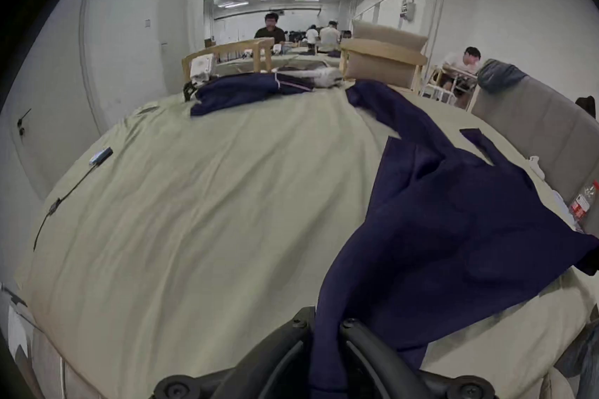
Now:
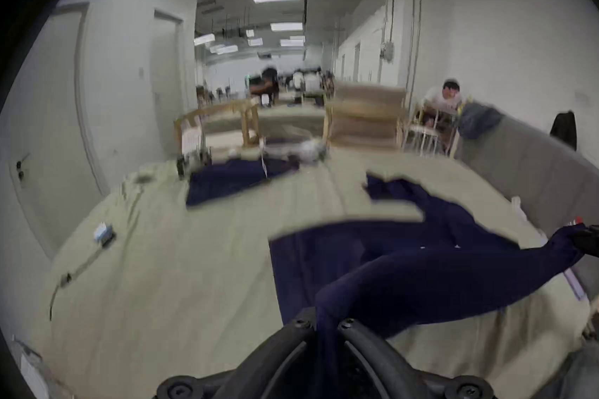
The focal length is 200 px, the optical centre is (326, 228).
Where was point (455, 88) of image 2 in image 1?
[476, 56]
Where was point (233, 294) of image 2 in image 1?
[230, 173]
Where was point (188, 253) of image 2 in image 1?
[186, 147]
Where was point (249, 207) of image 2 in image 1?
[259, 111]
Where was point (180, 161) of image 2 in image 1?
[187, 86]
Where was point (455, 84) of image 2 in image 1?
[476, 52]
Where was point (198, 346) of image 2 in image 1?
[176, 227]
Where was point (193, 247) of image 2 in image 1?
[193, 142]
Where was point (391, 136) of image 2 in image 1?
[408, 84]
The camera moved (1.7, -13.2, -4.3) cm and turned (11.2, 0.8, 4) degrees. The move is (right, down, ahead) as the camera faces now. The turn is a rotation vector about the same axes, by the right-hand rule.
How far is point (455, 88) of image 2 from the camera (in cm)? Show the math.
In image 1: (476, 56)
Lens distortion: too large to triangulate
Depth ≈ 191.1 cm
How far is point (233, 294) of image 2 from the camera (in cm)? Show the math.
In image 1: (230, 173)
Lens distortion: too large to triangulate
Depth ≈ 31.0 cm
